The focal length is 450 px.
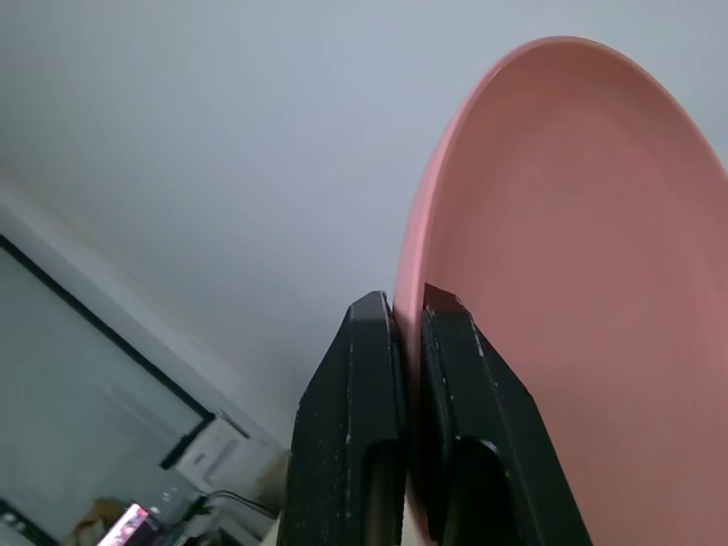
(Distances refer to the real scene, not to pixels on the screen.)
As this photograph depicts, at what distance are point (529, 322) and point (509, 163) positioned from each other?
4.9 centimetres

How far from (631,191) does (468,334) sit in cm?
14.2

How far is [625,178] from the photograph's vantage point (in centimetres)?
17.3

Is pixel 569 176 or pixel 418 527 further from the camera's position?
pixel 569 176

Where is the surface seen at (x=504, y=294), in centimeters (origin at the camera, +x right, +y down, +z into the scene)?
(4.2, 0.6, 12.9)

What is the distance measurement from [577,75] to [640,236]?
0.071 metres

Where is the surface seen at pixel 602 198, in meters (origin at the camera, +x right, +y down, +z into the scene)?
(0.091, -0.028, 0.167)

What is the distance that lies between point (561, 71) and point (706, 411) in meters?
0.135

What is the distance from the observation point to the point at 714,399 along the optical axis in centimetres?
16.8

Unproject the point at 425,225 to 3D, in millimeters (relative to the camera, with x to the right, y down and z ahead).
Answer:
(13, -9, 86)

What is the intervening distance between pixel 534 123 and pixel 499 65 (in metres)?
0.031

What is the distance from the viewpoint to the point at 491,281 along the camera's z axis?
12.7 cm

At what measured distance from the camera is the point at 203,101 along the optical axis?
2.872 ft

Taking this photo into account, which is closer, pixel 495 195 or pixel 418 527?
pixel 418 527

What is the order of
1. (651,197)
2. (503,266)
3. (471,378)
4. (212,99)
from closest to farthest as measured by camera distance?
(471,378) → (503,266) → (651,197) → (212,99)

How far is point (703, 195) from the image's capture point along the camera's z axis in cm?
18.3

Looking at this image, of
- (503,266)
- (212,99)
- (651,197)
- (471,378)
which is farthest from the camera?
(212,99)

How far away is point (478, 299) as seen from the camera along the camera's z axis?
122 mm

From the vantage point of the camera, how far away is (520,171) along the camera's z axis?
143 mm

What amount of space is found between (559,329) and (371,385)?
0.097m

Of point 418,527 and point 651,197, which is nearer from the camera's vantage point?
point 418,527

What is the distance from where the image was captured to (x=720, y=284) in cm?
18.4

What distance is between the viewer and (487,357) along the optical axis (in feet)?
0.230
